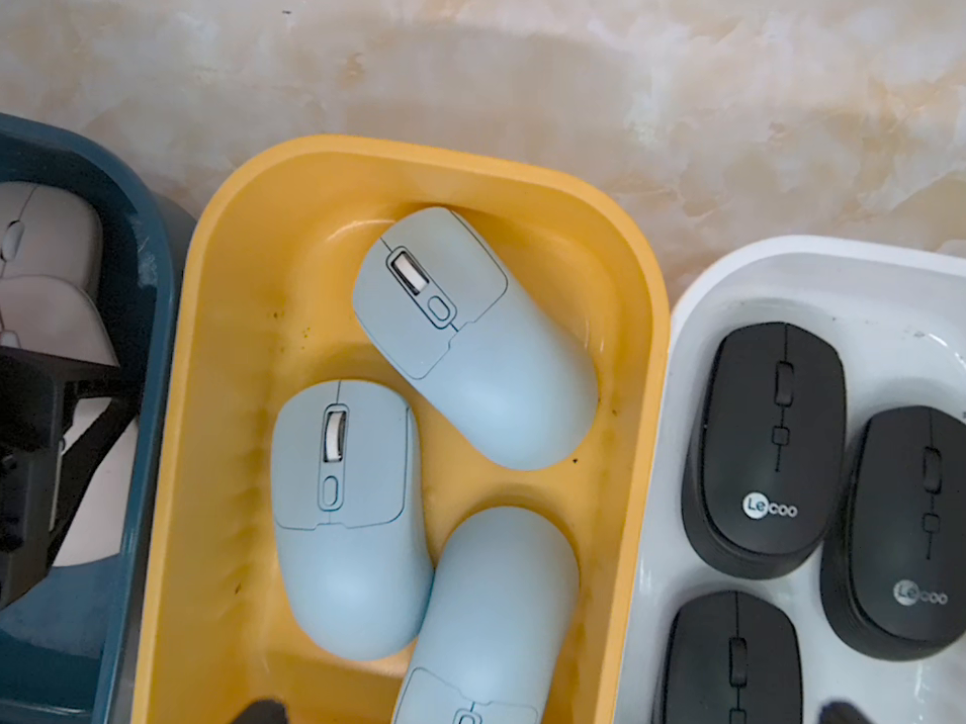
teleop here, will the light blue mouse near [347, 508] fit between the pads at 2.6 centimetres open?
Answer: No
